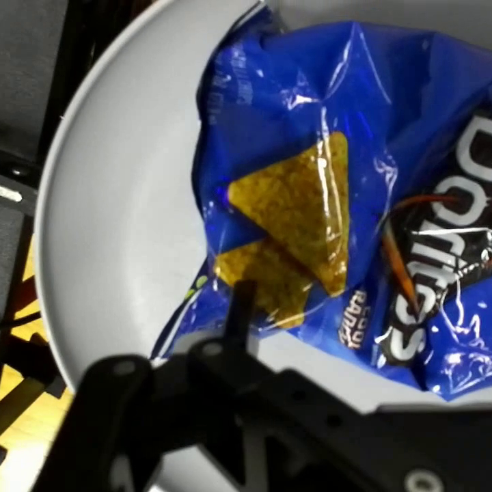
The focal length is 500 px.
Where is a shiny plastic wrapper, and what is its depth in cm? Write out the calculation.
Pixel: (405, 152)
Edges: (384, 376), (442, 34)
Apparent span = √((442 − 384)² + (376 − 34)²) = 347 px
Actual span ≈ 11.2 cm
Depth = focal length × actual span ÷ apparent span = 500 × 11.2 ÷ 347 = 16.1 cm
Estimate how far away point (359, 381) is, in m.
0.223
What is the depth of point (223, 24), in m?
0.173
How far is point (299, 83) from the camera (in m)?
0.153
